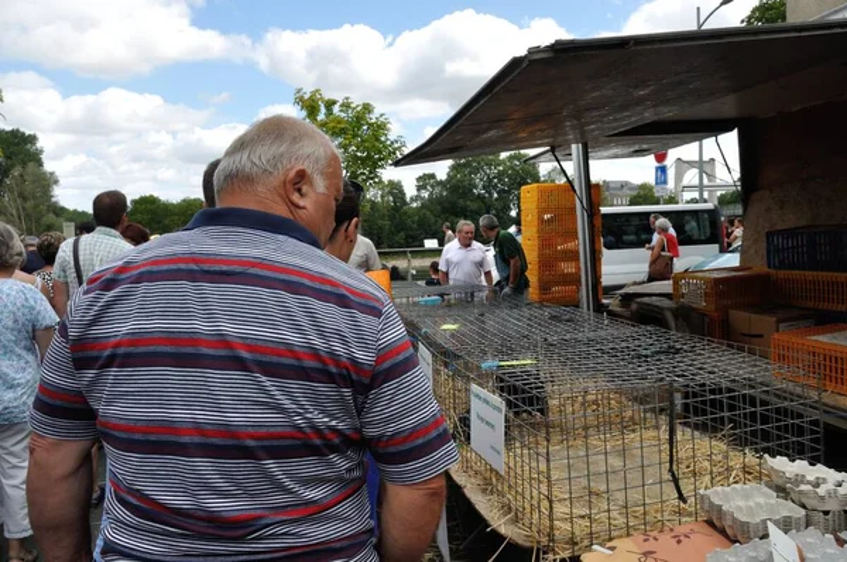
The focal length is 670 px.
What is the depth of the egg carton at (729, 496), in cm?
241.0
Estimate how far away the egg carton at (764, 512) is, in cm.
224.4
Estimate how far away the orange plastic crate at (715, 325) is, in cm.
517.2
